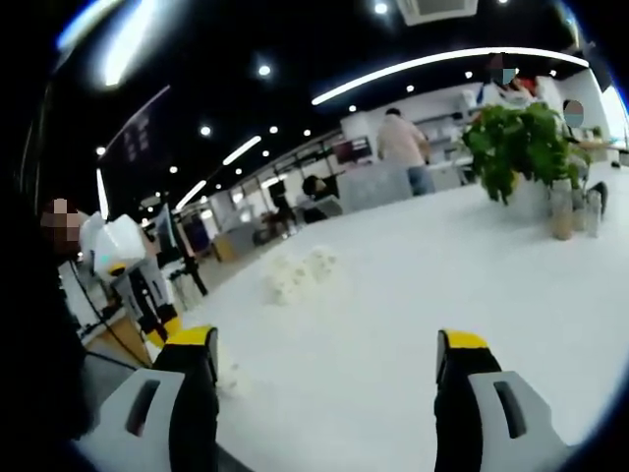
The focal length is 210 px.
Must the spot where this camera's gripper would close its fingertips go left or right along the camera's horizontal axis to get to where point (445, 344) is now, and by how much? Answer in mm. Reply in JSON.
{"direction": "right", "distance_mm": 45}

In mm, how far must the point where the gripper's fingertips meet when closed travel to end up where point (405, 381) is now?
135

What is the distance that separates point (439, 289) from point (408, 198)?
0.894 meters

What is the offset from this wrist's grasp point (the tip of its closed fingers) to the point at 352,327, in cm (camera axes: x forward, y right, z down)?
(17.9, 3.2, 8.4)

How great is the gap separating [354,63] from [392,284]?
3.964m

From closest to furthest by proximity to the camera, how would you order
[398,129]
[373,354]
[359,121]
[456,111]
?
[373,354] → [398,129] → [456,111] → [359,121]

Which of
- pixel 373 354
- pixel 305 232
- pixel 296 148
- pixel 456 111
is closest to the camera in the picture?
pixel 373 354

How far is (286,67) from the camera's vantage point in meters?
2.369

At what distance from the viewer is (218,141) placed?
12.501ft

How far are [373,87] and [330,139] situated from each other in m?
2.120

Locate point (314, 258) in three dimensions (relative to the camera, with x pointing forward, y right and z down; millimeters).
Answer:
(491, -24, 44)

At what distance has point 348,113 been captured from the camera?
15.779 feet

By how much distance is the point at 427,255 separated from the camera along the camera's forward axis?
433mm

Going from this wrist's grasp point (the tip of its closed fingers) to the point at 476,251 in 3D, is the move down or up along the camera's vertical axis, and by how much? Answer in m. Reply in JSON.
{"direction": "up", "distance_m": 0.030}

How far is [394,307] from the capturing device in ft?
1.033

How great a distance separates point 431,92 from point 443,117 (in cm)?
70.1

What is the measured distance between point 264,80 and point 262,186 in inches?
138.75

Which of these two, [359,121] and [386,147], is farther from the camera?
[359,121]

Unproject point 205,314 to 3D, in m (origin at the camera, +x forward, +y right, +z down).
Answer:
(0.544, -0.371, 0.233)

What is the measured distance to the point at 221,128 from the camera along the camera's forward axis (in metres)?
3.375

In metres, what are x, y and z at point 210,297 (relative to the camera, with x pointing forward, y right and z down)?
(0.683, -0.432, 0.220)

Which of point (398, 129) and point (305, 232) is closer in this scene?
point (305, 232)

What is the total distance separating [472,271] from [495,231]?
18.7 centimetres

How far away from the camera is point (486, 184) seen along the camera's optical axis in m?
0.401

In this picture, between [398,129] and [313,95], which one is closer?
[398,129]

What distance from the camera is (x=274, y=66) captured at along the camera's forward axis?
225.4 centimetres

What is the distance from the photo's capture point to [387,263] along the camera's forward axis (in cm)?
47.7
